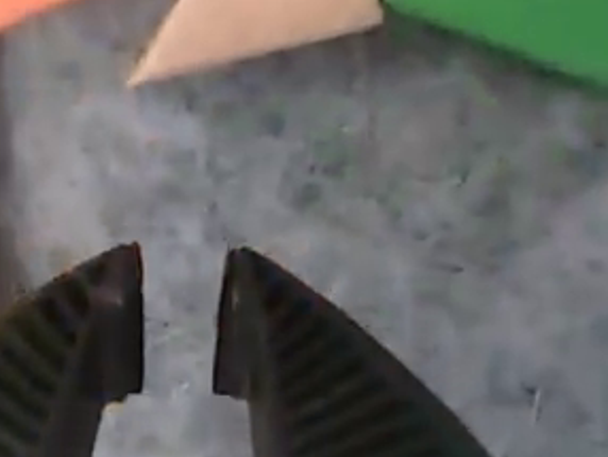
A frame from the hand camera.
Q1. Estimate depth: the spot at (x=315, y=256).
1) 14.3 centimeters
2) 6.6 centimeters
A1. 1) 14.3 centimeters

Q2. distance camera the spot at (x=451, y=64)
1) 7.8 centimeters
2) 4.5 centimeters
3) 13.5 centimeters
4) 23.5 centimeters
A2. 3) 13.5 centimeters

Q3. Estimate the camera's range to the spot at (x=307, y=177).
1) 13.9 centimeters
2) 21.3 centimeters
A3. 1) 13.9 centimeters

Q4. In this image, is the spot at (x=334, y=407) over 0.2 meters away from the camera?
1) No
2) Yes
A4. 1) No

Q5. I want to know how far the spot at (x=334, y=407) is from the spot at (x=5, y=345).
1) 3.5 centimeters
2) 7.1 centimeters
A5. 1) 3.5 centimeters

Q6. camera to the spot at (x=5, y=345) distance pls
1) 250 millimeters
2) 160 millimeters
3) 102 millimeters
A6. 3) 102 millimeters

